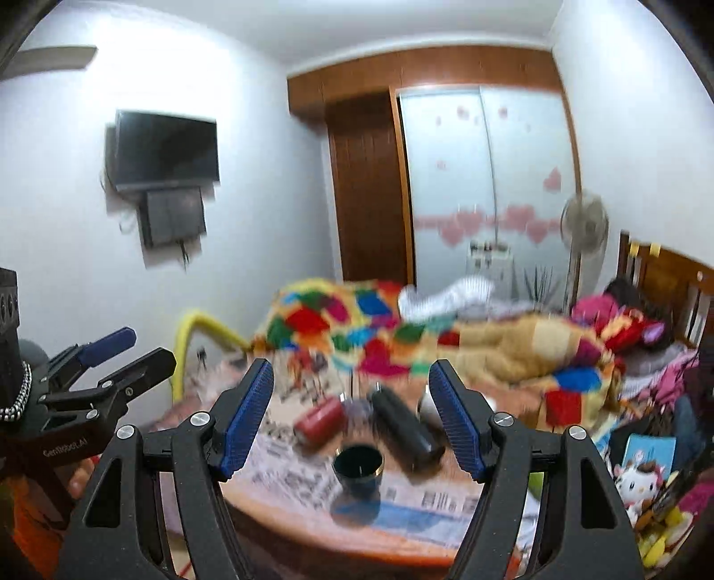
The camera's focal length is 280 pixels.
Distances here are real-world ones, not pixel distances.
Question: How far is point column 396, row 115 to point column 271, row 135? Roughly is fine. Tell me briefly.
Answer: Close to 1.1m.

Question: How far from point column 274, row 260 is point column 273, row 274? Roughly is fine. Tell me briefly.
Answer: Around 0.1m, point to point.

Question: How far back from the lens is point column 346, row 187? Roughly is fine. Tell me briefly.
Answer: Maybe 2.9m.

